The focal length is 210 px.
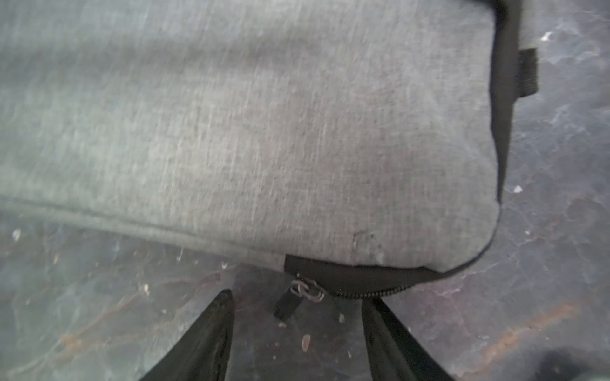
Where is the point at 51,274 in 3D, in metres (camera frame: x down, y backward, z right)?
(0.039, -0.102, -0.118)

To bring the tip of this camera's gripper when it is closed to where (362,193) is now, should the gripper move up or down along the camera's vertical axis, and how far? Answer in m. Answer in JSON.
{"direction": "up", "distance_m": 0.048}

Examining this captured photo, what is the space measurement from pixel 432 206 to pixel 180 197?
0.091 metres

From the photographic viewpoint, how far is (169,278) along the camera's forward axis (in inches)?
4.03

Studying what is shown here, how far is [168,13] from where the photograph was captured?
0.087m

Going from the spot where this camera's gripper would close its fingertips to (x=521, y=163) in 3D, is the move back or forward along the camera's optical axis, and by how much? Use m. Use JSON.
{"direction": "forward", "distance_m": 0.023}

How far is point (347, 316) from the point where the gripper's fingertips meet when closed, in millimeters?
23

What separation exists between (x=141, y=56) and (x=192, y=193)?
56 mm

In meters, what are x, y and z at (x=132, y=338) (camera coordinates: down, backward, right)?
(0.064, -0.097, -0.077)

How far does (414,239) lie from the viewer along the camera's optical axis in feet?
0.251

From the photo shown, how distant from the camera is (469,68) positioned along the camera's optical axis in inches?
3.67

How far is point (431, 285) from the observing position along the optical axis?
0.344ft

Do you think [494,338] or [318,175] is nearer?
[318,175]

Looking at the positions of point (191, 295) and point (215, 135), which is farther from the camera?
point (191, 295)

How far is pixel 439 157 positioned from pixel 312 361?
98 mm

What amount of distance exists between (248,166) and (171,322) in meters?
0.080

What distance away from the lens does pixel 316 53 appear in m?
0.087

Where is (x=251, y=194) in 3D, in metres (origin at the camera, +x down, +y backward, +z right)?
(0.002, -0.077, -0.018)

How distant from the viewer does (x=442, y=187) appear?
8.0cm

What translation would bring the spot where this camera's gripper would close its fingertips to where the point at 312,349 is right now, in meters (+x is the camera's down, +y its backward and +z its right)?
(0.019, -0.003, 0.005)

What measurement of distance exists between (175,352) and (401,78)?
0.395ft

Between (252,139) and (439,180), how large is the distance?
0.072m

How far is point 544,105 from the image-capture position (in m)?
0.125

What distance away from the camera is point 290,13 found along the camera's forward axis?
0.288 feet
